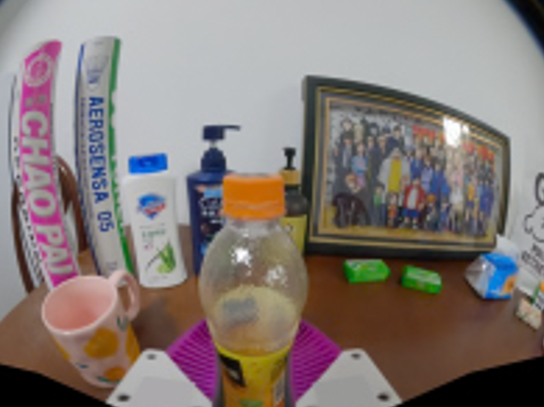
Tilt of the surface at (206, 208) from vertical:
0°
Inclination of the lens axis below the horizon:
16°
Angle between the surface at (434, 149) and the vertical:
6°
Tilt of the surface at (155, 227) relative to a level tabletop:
90°
